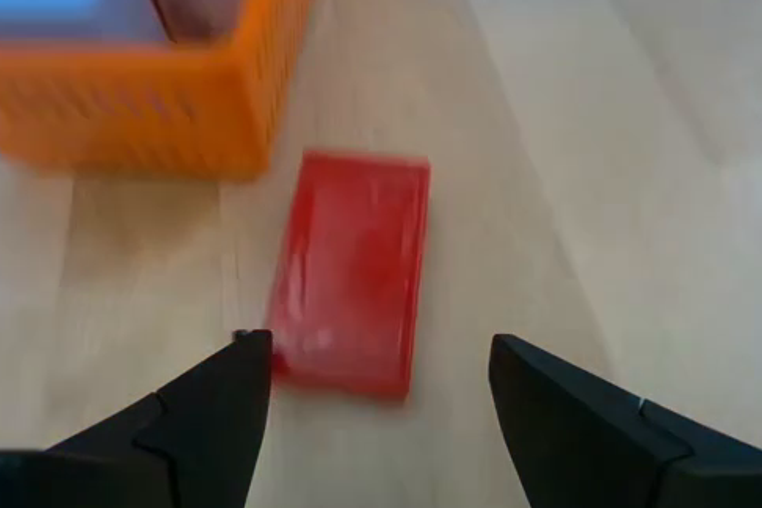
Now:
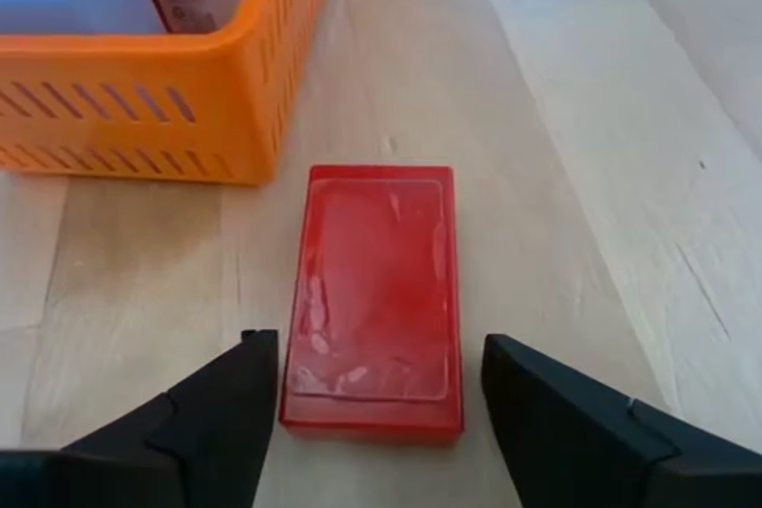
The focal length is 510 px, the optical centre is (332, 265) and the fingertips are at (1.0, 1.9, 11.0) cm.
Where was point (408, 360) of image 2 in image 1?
[370, 327]
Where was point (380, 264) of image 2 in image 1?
[355, 245]
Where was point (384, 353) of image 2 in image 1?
[351, 321]
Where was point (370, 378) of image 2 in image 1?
[338, 342]
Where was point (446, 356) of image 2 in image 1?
[401, 325]
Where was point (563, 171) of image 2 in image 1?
[529, 163]
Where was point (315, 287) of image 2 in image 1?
[296, 264]
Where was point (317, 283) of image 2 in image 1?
[298, 260]
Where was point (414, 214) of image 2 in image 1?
[391, 203]
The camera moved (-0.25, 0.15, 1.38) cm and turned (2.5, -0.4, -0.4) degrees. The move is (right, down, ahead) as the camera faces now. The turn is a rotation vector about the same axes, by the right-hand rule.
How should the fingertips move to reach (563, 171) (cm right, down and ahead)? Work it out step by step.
Match in image 1: (529, 163)
Lens distortion: small
Corrected for the turn = (529, 163) rotated by (-2.5, 0.4, 0.4) degrees = (532, 187)
Parallax in x = 532 − 563 = -31 px
Pixels from centre = 532 − 332 = 200 px
Depth = (focal length × move right − pixels from centre × move ahead) ÷ parallax = (510 × (-0.25) − 200 × 1.38) ÷ (-31) = (-127.5 − 276) ÷ (-31) = -403.5 ÷ (-31) = 13.0 cm
Right of the camera = (x − centre x) × depth ÷ focal length = (563 − 332) × 13.0 ÷ 510 = 5.9 cm
Down from the camera = (y − centre y) × depth ÷ focal length = (171 − 265) × 13.0 ÷ 510 = -2.4 cm
Offset = (right, down, depth) − fingertips = (5.9, -2.4, 13.0) − (1.0, 1.9, 11.0) = (4.9, -4.3, 2.0) cm
Is that point where the fingertips would close? no
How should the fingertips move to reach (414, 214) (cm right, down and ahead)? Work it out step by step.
Match in image 1: (391, 203)
Lens distortion: small
Corrected for the turn = (391, 203) rotated by (-2.5, 0.4, 0.4) degrees = (395, 226)
Parallax in x = 395 − 414 = -19 px
Pixels from centre = 395 − 332 = 63 px
Depth = (focal length × move right − pixels from centre × move ahead) ÷ parallax = (510 × (-0.25) − 63 × 1.38) ÷ (-19) = (-127.5 − 86.94) ÷ (-19) = -214.44 ÷ (-19) = 11.3 cm
Right of the camera = (x − centre x) × depth ÷ focal length = (414 − 332) × 11.3 ÷ 510 = 1.8 cm
Down from the camera = (y − centre y) × depth ÷ focal length = (214 − 265) × 11.3 ÷ 510 = -1.1 cm
Offset = (right, down, depth) − fingertips = (1.8, -1.1, 11.3) − (1.0, 1.9, 11.0) = (0.8, -3.0, 0.3) cm
Is that point where the fingertips would close? no
